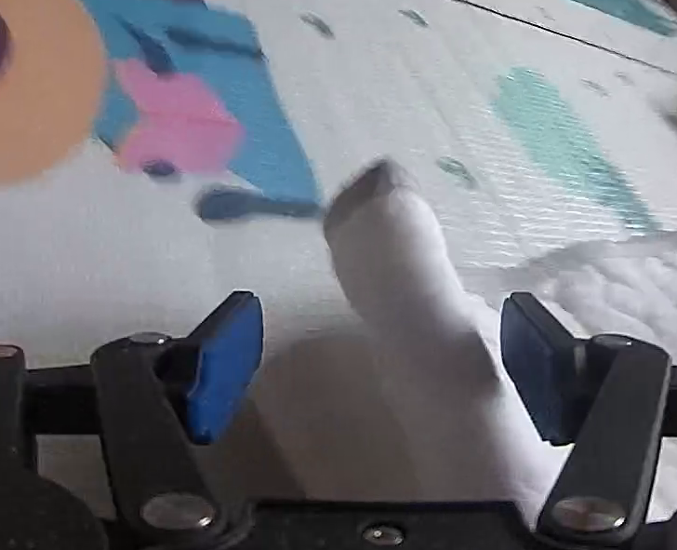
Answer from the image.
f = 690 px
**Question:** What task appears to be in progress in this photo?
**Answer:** Picking up or handling white fabric

**Question:** Is the point at column 480, row 113 less than 20 in from the camera? Format: JSON
**Answer:** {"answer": true}

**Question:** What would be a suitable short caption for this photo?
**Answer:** Gripper approaching white cloth on a patterned surface

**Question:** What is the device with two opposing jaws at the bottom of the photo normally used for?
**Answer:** It is normally used for grasping and holding objects.

**Question:** What is the depth value of the mat at column 427, row 52, in inches? Format: JSON
**Answer:** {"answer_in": 18.7}

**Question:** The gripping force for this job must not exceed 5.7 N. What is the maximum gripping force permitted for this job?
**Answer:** 5.7 N

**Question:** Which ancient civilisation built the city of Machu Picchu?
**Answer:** Machu Picchu was built by the Inca civilisation.

